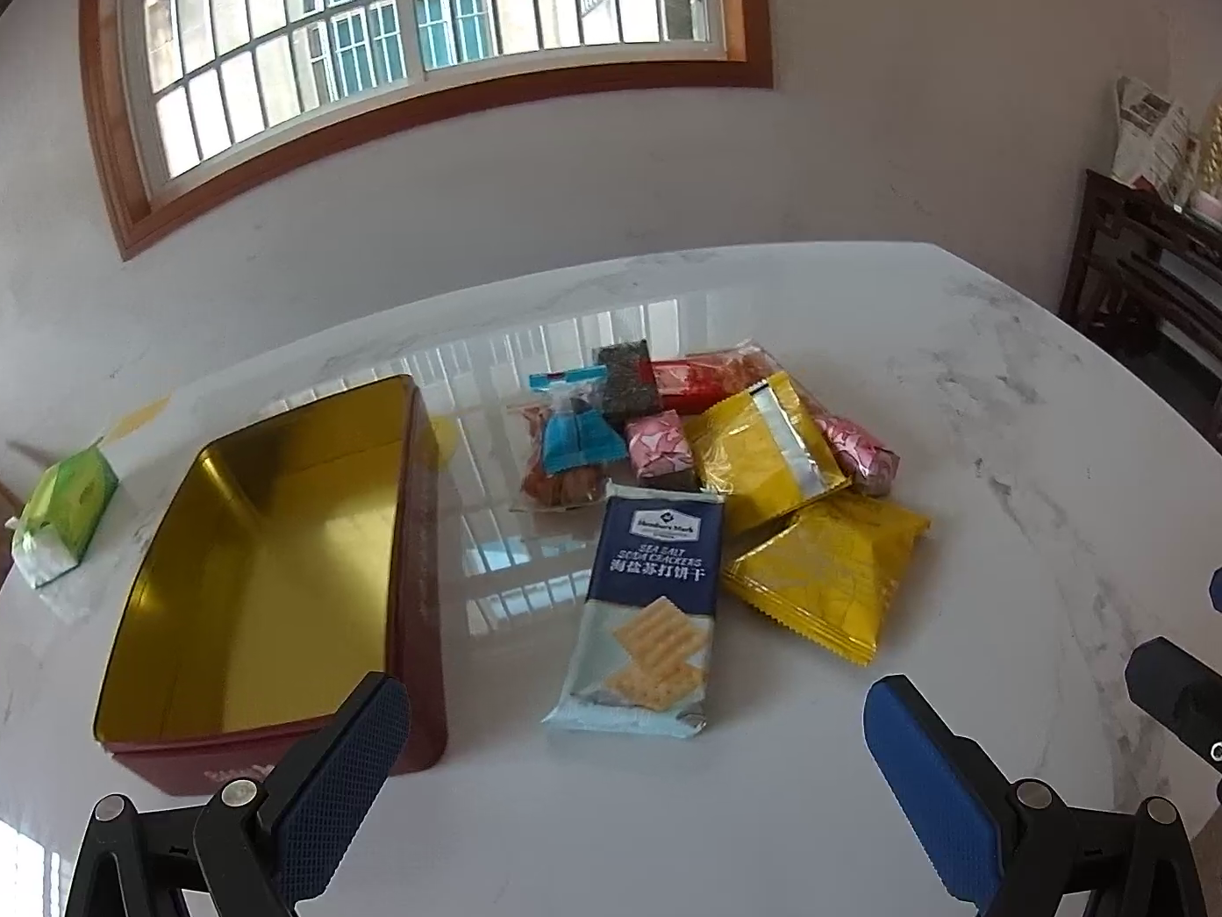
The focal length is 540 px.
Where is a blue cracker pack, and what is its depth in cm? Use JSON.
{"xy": [639, 662], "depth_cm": 19.5}
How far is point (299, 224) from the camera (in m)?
0.840
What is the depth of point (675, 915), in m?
0.144
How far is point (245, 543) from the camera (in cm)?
29.2
